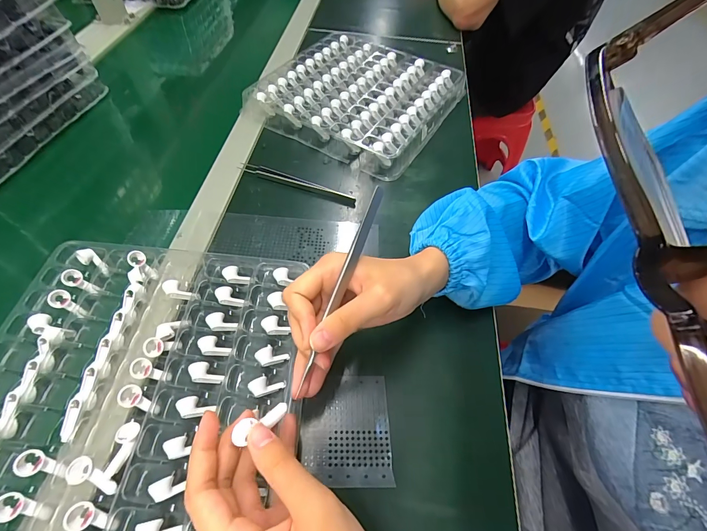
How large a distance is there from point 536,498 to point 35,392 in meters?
0.492

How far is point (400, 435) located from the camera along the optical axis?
0.277m

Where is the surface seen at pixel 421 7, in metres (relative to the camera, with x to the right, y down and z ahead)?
(0.144, -0.553, 0.724)

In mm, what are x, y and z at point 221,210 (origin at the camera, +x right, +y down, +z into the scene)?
(-155, -64, 389)

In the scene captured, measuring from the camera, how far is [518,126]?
110.3cm

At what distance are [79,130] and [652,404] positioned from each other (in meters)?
0.742

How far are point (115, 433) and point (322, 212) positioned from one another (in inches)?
10.97

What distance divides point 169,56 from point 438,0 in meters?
0.642

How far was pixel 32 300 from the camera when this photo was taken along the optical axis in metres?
0.288

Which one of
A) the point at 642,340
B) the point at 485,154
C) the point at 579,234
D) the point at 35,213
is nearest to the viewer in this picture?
the point at 642,340

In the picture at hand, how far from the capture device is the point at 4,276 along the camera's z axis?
44.3 cm

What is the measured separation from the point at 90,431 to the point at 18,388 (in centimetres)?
7.2

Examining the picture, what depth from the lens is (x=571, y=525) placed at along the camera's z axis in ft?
1.155

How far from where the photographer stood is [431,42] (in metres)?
0.642

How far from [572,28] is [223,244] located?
3.317 ft

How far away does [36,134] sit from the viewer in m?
0.433

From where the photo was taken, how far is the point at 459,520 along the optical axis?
24.7 cm

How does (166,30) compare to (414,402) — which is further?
(166,30)

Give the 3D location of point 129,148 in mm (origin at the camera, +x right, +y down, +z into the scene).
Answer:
(-409, -213, 594)

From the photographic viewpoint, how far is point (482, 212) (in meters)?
0.285

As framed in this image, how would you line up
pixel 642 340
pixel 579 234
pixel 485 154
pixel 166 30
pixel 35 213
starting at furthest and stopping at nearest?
pixel 485 154 → pixel 166 30 → pixel 35 213 → pixel 579 234 → pixel 642 340

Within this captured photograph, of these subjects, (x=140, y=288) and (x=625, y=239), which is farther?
(x=140, y=288)
